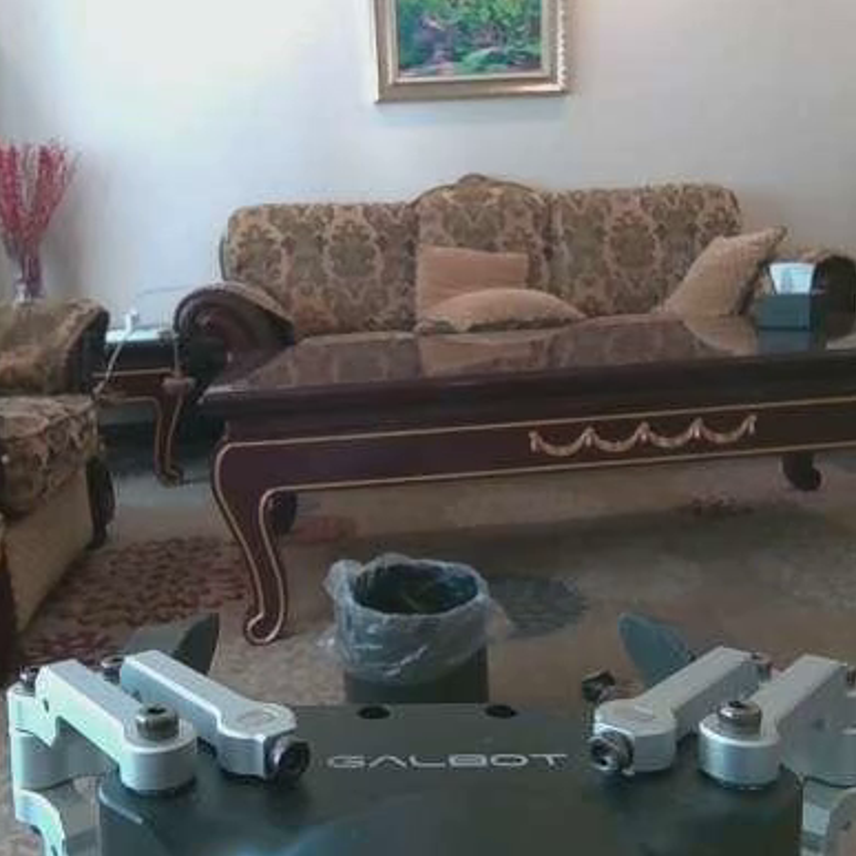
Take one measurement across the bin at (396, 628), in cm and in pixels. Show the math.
Physical size ≈ 21.1 cm
Edge pixels: (337, 628), (489, 628)
Apparent size = 489 - 337 = 152 px
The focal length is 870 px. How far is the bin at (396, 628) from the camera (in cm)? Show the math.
Distance from the camera = focal length × physical size / apparent size = 870 × 21.1 / 152 = 120.8 cm
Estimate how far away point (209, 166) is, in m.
3.609
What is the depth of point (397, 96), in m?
3.595
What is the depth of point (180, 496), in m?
2.843
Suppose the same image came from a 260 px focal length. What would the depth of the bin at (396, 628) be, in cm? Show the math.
Distance from the camera = focal length × physical size / apparent size = 260 × 21.1 / 152 = 36.1 cm
